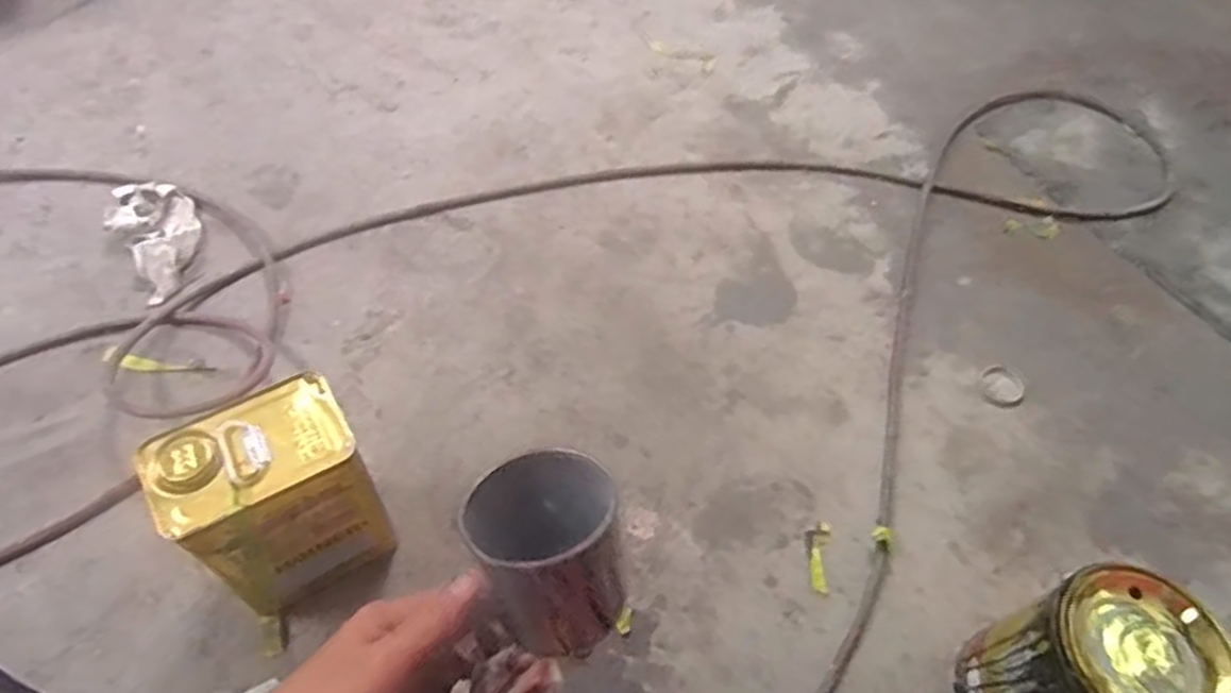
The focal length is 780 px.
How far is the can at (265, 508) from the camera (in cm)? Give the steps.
Edge pixels: (154, 527), (356, 439)
Physical size ≈ 21.6 cm
Size in pixels = √((356 - 154)² + (527 - 439)²) = 220 px
Distance from the camera = focal length × physical size / size in pixels = 780 × 21.6 / 220 = 76.6 cm
